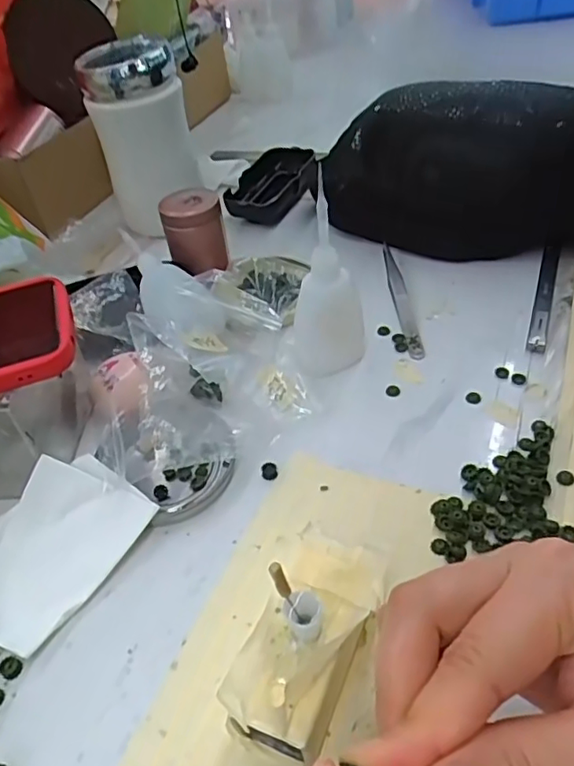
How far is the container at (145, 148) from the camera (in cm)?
49.7
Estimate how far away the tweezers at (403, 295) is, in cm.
42.8
